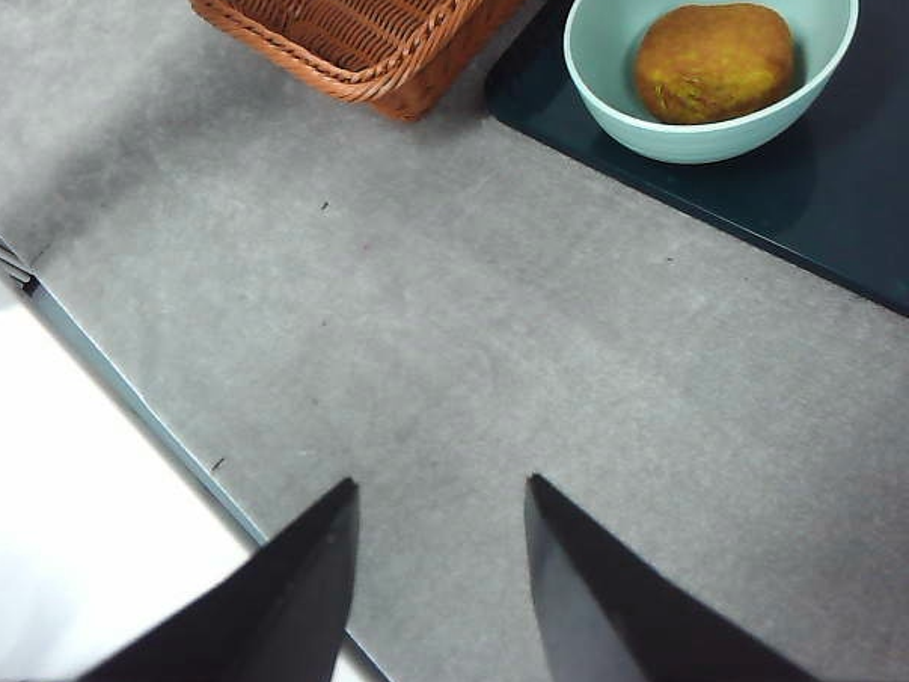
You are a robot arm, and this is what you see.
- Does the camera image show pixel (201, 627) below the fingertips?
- Yes.
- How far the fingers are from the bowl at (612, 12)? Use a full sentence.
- The distance from the fingertips to the bowl at (612, 12) is 0.300 m.
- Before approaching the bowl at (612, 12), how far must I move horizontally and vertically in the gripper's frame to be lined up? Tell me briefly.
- You'd move 0.086 m right and 0.099 m up.
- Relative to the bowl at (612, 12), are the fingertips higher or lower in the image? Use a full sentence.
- The fingertips are lower in the image.
